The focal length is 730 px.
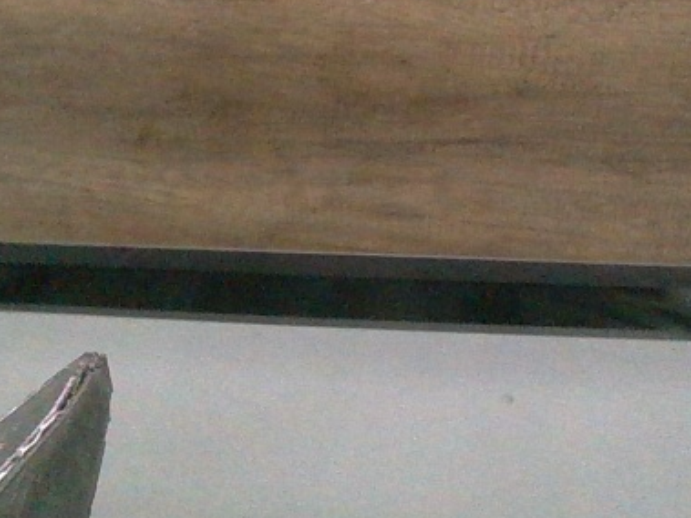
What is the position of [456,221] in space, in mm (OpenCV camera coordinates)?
(121, -41, 789)

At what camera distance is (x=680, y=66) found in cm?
67.5

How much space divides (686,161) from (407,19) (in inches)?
12.61

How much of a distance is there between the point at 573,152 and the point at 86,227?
0.542 meters

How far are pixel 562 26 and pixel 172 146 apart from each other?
0.407m

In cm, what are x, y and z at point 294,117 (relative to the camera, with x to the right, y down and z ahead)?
(-5.2, -14.4, 73.0)

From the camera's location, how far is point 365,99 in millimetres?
713

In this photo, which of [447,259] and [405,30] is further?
[447,259]

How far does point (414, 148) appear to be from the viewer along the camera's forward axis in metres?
0.740

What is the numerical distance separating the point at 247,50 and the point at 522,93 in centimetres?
27.0

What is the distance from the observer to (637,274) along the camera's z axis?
2.668 ft

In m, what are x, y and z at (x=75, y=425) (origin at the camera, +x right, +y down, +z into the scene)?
(-0.033, 0.020, 0.089)

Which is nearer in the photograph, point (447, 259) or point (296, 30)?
point (296, 30)

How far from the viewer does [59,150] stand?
0.772 meters

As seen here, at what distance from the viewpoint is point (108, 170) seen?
0.783 m

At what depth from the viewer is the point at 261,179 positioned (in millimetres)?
775

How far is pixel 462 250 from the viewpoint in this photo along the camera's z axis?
0.812m

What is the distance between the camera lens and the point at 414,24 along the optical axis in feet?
2.186

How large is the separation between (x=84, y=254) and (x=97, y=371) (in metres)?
0.806

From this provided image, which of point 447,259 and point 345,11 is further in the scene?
point 447,259

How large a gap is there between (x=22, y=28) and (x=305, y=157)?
0.306 metres
